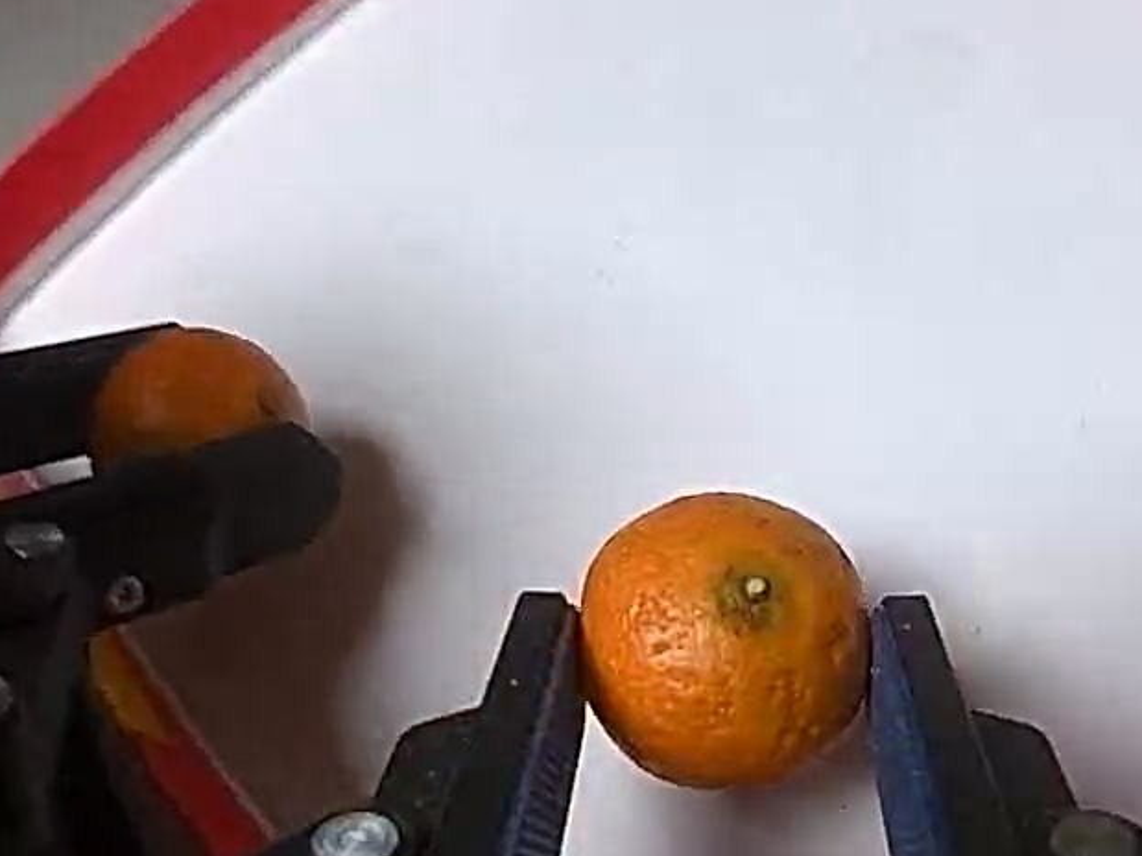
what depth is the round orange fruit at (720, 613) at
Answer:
~0.107 metres
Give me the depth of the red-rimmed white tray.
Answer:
~0.215 metres
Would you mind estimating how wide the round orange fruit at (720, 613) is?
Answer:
~0.028 metres
